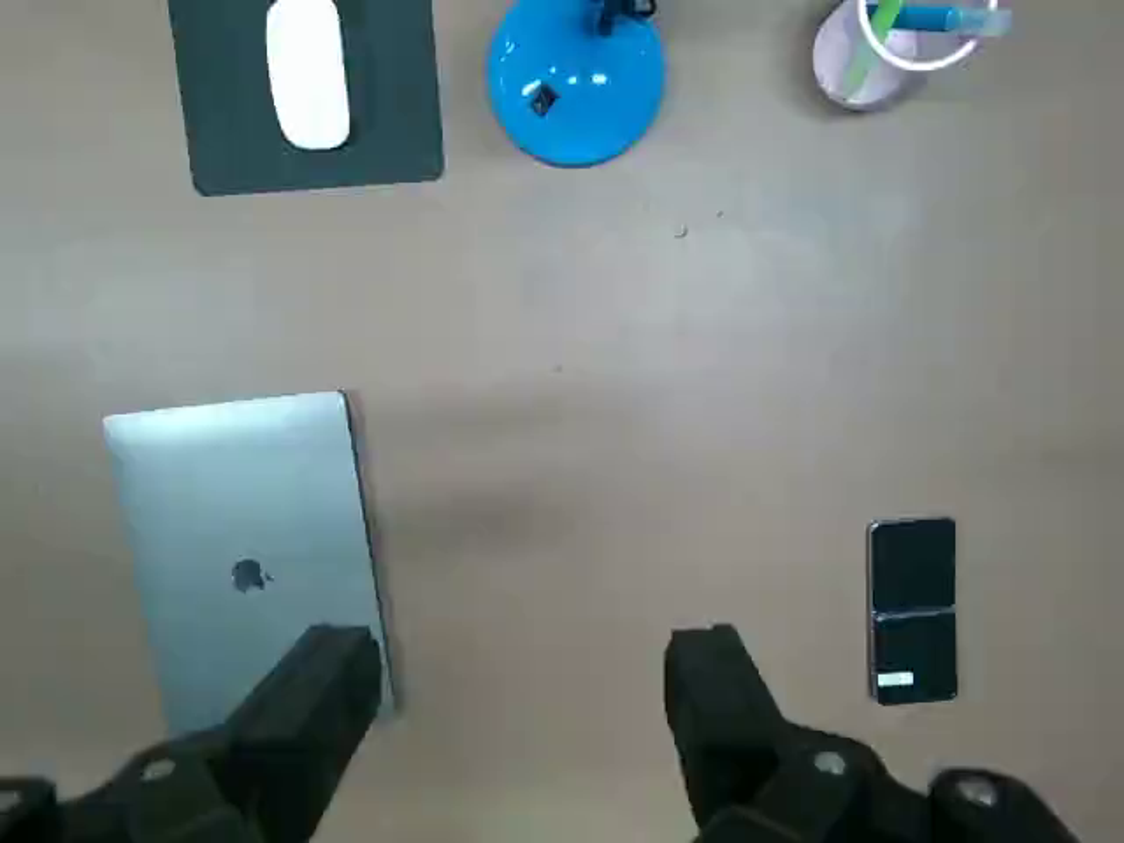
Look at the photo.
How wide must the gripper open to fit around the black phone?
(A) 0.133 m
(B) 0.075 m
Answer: (B)
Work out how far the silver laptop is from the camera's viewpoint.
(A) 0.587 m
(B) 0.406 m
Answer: (A)
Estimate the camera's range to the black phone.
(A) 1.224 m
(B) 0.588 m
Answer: (B)
